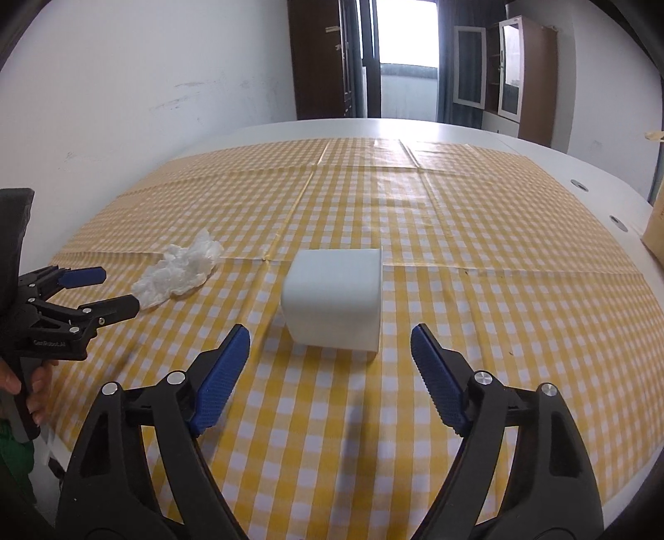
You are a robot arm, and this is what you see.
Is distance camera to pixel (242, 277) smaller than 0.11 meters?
no

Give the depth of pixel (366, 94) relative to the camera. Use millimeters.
2677 millimeters

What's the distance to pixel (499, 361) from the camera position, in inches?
5.8 inches

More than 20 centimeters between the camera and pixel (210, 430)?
no

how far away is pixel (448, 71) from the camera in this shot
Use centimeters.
212.7 centimeters

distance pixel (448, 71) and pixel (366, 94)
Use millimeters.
1098 millimeters

